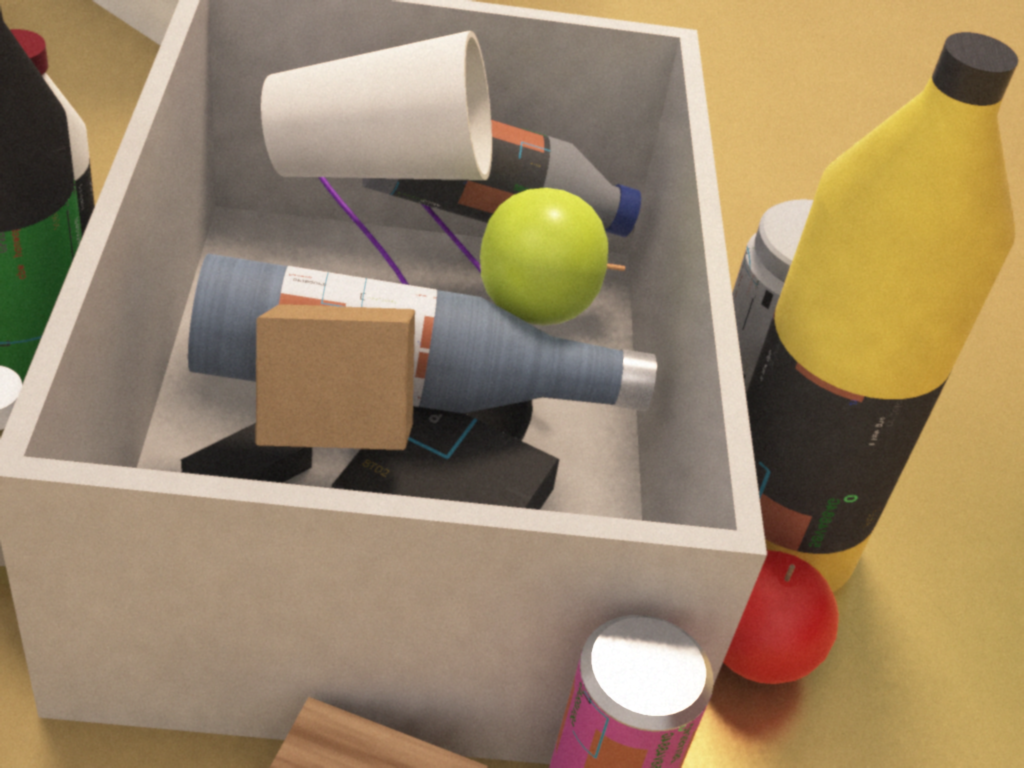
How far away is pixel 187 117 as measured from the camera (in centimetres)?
77.6

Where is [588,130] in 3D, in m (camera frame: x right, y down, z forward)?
(0.048, -0.160, 0.859)

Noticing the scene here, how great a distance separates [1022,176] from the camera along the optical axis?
106.5 cm

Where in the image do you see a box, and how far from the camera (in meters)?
(335, 376), 0.603 meters

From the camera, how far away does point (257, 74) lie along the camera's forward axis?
838 mm

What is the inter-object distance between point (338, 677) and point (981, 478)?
427 millimetres

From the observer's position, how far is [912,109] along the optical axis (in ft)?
1.878

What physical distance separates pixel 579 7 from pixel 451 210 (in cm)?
43.4

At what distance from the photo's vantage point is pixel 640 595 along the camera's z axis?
0.555 metres

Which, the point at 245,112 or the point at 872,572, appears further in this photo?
the point at 245,112

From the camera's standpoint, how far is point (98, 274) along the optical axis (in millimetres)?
609

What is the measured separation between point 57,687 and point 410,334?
224 mm

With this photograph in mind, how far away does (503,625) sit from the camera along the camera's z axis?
1.875ft

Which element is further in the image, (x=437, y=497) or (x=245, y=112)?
(x=245, y=112)

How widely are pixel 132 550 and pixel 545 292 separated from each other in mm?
243

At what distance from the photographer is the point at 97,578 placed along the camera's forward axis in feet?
1.827

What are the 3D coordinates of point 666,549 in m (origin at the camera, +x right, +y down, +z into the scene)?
(0.060, 0.065, 0.534)

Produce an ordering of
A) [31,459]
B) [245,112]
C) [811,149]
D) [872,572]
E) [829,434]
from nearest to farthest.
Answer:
1. [31,459]
2. [829,434]
3. [872,572]
4. [245,112]
5. [811,149]
